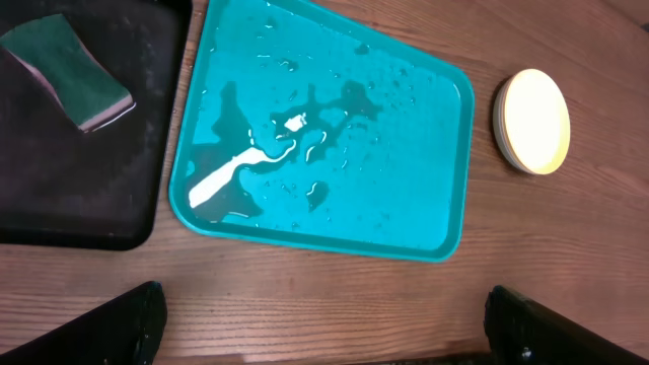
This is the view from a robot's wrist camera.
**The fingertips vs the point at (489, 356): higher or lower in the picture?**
higher

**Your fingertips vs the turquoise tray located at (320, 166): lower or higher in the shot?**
lower

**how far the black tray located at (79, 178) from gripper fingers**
approx. 12.8 inches

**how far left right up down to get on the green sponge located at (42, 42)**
9.7 inches to the left and 2.3 inches up

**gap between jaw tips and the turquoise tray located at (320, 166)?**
approx. 13.1 inches

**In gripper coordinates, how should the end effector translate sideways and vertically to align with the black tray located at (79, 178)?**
9.4 inches to the left and 2.5 inches down

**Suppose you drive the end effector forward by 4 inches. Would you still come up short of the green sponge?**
yep

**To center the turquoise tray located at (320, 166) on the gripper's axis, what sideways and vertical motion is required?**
0.2 inches to the left and 3.7 inches down

